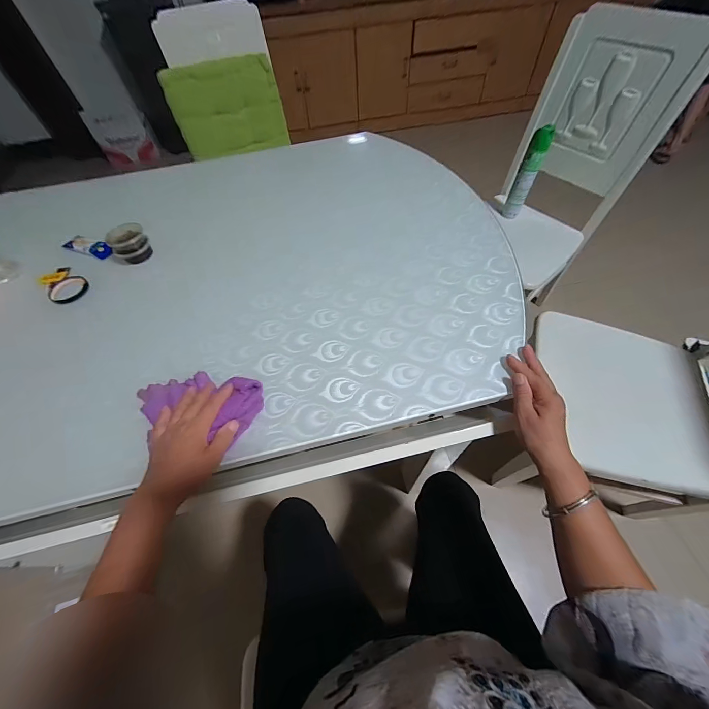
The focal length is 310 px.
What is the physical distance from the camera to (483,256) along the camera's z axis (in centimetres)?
57.3

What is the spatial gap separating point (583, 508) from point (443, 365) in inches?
9.07

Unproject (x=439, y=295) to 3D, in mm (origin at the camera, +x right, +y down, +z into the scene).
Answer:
(145, -101, 526)

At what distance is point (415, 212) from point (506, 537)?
1018mm

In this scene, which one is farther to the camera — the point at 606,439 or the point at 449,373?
the point at 606,439

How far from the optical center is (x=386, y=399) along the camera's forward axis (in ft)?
1.408

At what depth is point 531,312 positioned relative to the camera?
1.473 metres

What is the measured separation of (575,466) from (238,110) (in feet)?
5.111

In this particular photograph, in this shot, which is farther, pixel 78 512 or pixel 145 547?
pixel 78 512

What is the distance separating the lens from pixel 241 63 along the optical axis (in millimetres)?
1116

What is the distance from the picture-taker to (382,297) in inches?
20.86

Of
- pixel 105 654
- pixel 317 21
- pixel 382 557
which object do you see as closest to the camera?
pixel 105 654

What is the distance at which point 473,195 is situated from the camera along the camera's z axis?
65.9cm

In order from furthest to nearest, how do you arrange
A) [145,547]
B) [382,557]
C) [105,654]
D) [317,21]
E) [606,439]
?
[317,21]
[382,557]
[606,439]
[105,654]
[145,547]

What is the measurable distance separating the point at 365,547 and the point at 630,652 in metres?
0.829

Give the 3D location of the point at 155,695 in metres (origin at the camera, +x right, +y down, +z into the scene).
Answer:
(-0.254, 0.434, 0.392)

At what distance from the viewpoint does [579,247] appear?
1.111 m

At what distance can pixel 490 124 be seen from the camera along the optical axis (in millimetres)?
1087

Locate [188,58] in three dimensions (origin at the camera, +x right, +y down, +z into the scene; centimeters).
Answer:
(-61.3, -109.3, 113.4)

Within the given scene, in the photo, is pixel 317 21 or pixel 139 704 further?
pixel 317 21

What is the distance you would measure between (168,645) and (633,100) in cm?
161.2

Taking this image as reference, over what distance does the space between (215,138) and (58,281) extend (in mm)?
974

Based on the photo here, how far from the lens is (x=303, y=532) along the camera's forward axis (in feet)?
2.541
